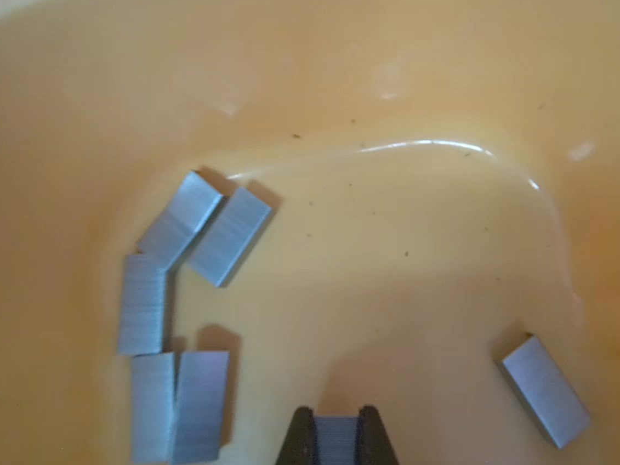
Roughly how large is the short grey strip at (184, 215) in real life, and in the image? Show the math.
Real span ≈ 2.6 cm
Edges: (154, 258), (208, 183)
Span in pixels = √((208 − 154)² + (258 − 183)²) = 92 px
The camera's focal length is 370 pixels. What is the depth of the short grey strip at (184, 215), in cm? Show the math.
Distance = focal length × real span / span in pixels = 370 × 2.6 / 92 = 10.5 cm
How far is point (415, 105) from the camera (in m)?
0.105
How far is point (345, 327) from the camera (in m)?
0.110
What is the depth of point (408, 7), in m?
0.073
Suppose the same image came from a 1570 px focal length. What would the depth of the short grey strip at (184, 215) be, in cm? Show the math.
Distance = focal length × real span / span in pixels = 1570 × 2.6 / 92 = 44.4 cm
